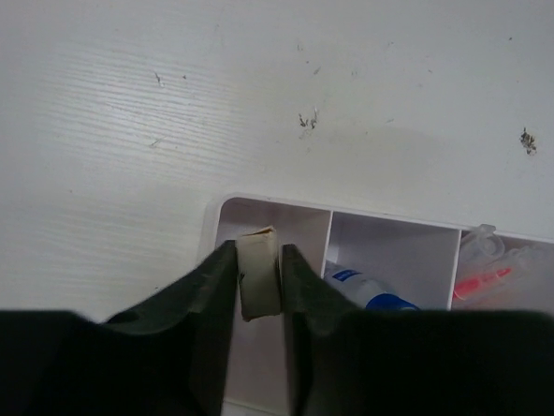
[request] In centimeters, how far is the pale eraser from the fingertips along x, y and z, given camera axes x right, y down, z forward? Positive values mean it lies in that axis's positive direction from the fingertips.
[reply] (0.1, -0.3, -1.7)
